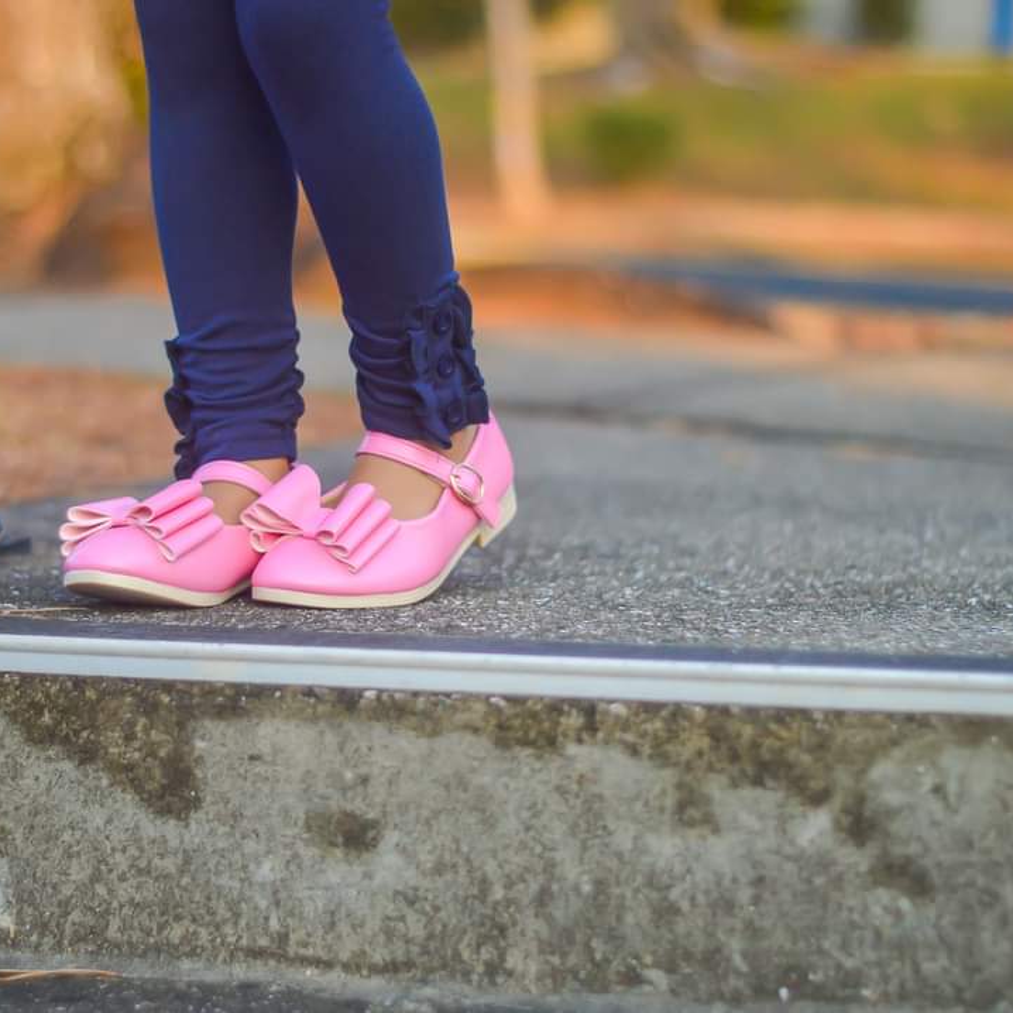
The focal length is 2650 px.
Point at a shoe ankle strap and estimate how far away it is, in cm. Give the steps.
Location: (428, 464)
Opposite edges: (366, 436), (486, 491)
Span in the image = √((486 − 366)² + (491 − 436)²) = 132 px
True span ≈ 6.6 cm
Distance from the camera = focal length × true span ÷ span in the image = 2650 × 6.6 ÷ 132 = 132.5 cm
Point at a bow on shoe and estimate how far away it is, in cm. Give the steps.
Location: (151, 517)
Opposite edges: (59, 528), (220, 518)
Span in the image = √((220 − 59)² + (528 − 518)²) = 161 px
True span ≈ 7.9 cm
Distance from the camera = focal length × true span ÷ span in the image = 2650 × 7.9 ÷ 161 = 130.0 cm
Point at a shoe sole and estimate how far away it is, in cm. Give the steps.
Location: (399, 596)
Opposite edges: (256, 598), (518, 511)
Span in the image = √((518 − 256)² + (598 − 511)²) = 276 px
True span ≈ 14.1 cm
Distance from the camera = focal length × true span ÷ span in the image = 2650 × 14.1 ÷ 276 = 135.4 cm
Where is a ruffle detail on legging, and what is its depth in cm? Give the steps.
Location: (423, 367)
Opposite edges: (419, 305), (429, 439)
Span in the image = √((429 − 419)² + (439 − 305)²) = 134 px
True span ≈ 6.6 cm
Distance from the camera = focal length × true span ÷ span in the image = 2650 × 6.6 ÷ 134 = 130.5 cm
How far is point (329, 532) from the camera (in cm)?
128.4
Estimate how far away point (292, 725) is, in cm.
115.7
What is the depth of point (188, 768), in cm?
116.9
